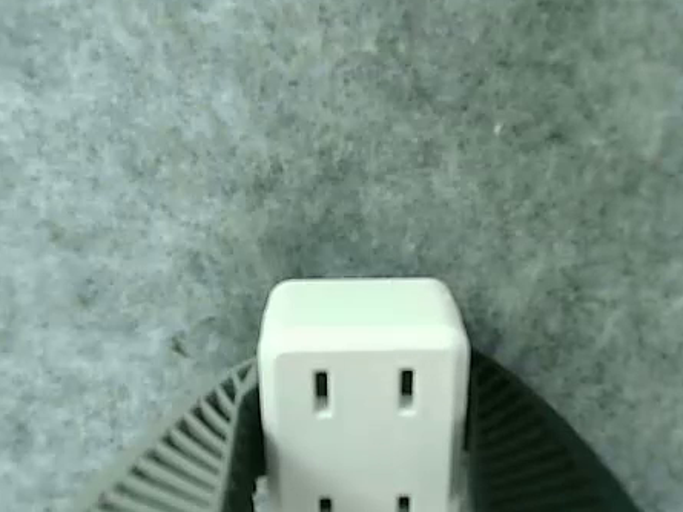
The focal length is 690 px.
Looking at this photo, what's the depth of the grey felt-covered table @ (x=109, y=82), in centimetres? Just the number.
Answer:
11.3
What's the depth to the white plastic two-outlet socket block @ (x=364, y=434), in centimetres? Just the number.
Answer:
10.1
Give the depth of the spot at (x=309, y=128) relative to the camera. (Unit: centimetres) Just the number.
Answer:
11.7
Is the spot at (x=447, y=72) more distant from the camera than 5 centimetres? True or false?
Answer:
true
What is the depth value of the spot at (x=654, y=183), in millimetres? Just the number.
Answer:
122
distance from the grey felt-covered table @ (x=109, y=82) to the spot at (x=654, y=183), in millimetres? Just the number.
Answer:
95
